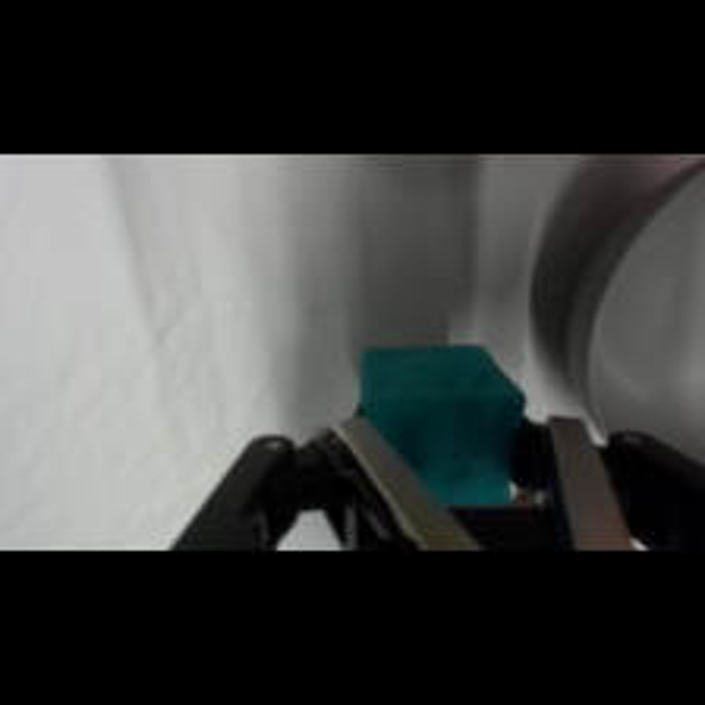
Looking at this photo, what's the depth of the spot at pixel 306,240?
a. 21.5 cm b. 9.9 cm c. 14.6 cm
a.
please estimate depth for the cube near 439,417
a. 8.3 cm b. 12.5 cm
b.
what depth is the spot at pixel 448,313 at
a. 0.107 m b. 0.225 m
b.
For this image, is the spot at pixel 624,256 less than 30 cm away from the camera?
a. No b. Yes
b.
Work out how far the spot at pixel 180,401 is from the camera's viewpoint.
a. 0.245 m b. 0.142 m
a.
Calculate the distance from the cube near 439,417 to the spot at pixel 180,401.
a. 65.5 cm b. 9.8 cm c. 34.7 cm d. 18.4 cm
d.
